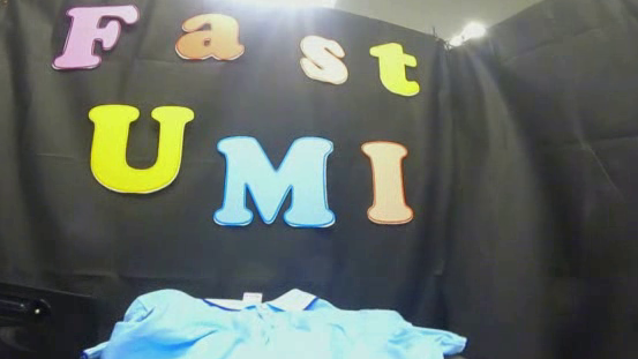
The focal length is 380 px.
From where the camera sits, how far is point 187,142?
1.107 metres

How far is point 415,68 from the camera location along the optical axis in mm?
1392

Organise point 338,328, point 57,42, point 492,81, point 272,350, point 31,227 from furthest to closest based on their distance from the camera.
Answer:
point 492,81 > point 57,42 > point 31,227 > point 338,328 > point 272,350

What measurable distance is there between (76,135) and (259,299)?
2.884 ft

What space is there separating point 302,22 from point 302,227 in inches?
33.78

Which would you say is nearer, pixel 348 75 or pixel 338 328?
pixel 338 328

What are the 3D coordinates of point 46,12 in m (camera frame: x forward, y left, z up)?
(1.003, 0.916, 0.788)

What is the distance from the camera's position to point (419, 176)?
127.1 centimetres

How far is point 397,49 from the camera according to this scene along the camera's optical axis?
1.398m

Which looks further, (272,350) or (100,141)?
(100,141)

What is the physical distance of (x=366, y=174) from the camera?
1.220 m

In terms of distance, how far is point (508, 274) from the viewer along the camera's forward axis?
101.2 cm

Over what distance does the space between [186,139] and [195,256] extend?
416mm

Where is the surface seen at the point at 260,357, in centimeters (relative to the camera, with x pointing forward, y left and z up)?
(29.0, 4.6, -17.5)

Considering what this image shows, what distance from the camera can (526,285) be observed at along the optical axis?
3.116ft

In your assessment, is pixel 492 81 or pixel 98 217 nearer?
pixel 98 217

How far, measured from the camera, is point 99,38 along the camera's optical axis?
106.5 cm

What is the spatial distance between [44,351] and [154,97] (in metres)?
0.927

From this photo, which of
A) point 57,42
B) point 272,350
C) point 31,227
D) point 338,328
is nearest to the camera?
point 272,350

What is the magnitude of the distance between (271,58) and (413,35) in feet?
2.111

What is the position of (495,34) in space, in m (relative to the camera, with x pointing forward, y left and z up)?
(1.228, -0.699, 0.657)

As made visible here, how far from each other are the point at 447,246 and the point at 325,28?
0.987 meters

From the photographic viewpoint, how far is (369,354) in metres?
0.315
